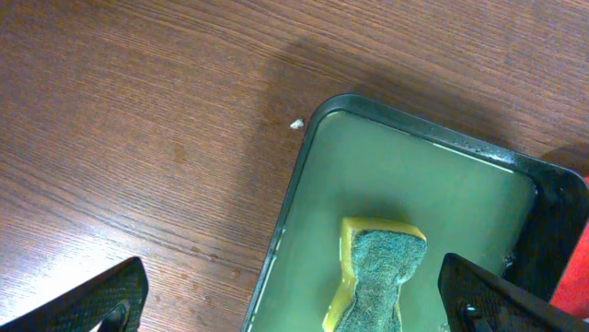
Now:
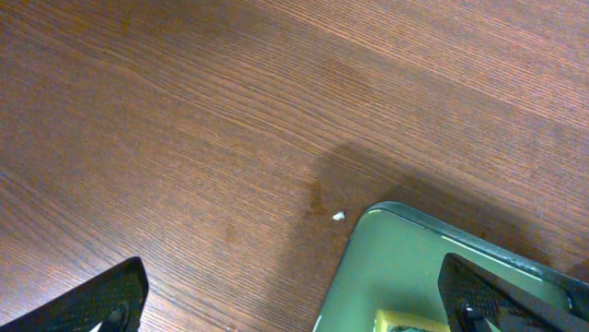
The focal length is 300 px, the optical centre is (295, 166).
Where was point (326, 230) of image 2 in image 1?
[284, 140]
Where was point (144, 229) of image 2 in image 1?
[84, 158]
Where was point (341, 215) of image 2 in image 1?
[300, 123]
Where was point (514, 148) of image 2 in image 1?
[488, 31]
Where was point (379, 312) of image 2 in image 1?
[344, 219]
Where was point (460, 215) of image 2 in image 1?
[428, 112]
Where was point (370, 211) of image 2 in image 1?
[329, 114]
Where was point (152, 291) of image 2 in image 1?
[104, 224]
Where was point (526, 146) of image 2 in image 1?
[502, 27]
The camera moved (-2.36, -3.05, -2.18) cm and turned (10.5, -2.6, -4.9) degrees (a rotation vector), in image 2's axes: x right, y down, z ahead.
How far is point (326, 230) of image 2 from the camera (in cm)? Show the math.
Match in image 1: (284, 140)
Lens distortion: small
With the camera's turn undone = (284, 140) rotated by (-10.5, 2.6, 4.9) degrees = (298, 195)
Disparity in y = 195 − 230 = -35 px
Pixels from centre = 195 − 166 = 29 px
Depth = (focal length × move down − pixels from centre × move ahead) / disparity = (300 × (-3.05) − 29 × (-2.18)) / (-35) = (-915 − (-63.22)) / (-35) = -851.78 / (-35) = 24.3 cm
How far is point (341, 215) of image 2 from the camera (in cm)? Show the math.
Match in image 1: (300, 123)
Lens distortion: small
With the camera's turn undone = (300, 123) rotated by (-10.5, 2.6, 4.9) degrees = (315, 179)
Disparity in y = 179 − 215 = -36 px
Pixels from centre = 179 − 166 = 13 px
Depth = (focal length × move down − pixels from centre × move ahead) / disparity = (300 × (-3.05) − 13 × (-2.18)) / (-36) = (-915 − (-28.34)) / (-36) = -886.66 / (-36) = 24.6 cm
